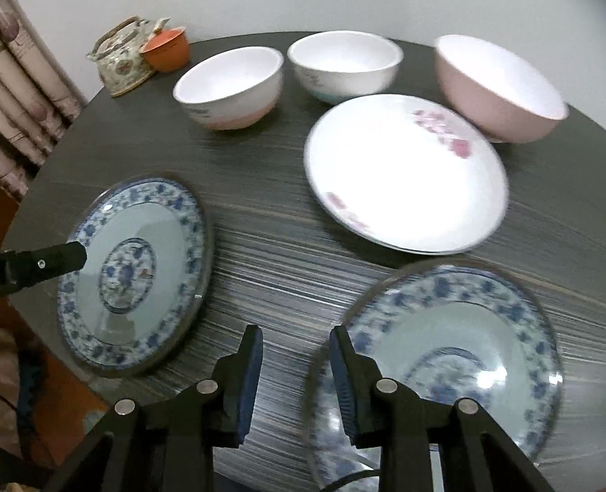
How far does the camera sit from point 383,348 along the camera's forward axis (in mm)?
163

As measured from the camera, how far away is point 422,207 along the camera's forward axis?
0.207 metres

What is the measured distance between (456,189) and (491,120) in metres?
0.076

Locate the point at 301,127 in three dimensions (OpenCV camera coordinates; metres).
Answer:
(0.000, -0.120, 0.263)

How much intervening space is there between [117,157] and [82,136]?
17.8 cm

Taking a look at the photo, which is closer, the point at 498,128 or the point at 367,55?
the point at 498,128

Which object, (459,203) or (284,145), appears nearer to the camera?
(459,203)

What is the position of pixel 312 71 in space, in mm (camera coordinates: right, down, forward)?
(10, -164, 223)

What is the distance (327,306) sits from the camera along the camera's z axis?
18.8cm

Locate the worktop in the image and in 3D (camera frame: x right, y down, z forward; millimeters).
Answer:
(277, 236), at (-20, -7, 214)

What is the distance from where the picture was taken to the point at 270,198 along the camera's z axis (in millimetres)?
229

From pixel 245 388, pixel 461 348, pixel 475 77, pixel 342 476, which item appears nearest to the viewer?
pixel 245 388

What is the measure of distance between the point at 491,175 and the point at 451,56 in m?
0.149

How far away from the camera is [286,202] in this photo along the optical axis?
22.6 centimetres

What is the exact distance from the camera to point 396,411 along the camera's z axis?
0.066 meters

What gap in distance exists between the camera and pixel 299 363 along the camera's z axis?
0.572 ft

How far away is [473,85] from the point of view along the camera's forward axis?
0.169 meters

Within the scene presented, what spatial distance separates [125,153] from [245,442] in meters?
0.352
